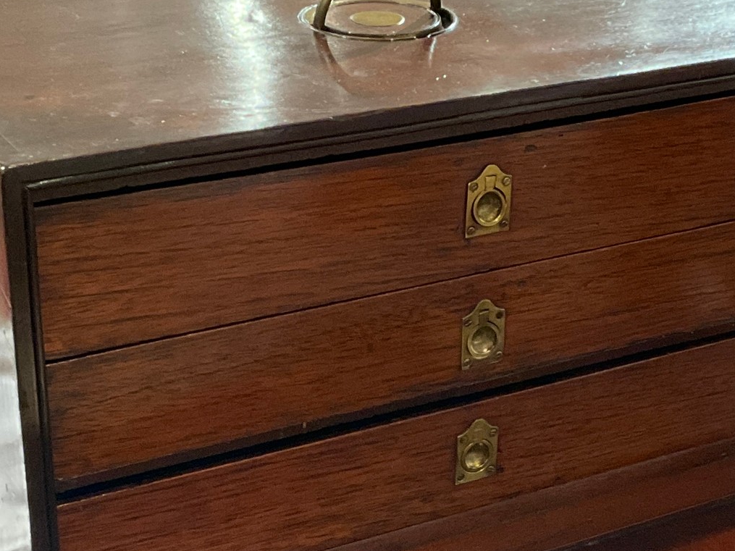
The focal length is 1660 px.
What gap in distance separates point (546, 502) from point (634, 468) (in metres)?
0.08

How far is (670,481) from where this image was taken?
1.15 m

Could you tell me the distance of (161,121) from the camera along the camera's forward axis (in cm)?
91

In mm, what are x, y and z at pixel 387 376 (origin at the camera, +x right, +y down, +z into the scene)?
(12, 62, 1026)

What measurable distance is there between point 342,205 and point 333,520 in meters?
0.22

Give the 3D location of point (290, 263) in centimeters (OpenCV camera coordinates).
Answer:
(-4, -1, 95)

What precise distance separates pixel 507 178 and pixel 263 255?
0.53 ft

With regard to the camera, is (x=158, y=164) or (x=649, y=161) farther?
(x=649, y=161)

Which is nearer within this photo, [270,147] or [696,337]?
[270,147]

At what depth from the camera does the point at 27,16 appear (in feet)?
3.57

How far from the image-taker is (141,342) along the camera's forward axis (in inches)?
36.7

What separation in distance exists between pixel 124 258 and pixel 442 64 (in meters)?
0.24

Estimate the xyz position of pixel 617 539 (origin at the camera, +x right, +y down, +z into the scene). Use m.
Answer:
(0.17, 0.18, 1.10)

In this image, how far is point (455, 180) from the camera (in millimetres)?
986

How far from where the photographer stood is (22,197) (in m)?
0.86

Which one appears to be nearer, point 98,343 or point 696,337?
point 98,343

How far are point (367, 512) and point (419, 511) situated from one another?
0.04 m

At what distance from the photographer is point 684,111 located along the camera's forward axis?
1047 millimetres

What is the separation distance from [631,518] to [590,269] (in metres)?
0.18

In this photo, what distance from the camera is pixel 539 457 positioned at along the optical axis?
1.12m

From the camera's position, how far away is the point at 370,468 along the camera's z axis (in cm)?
105
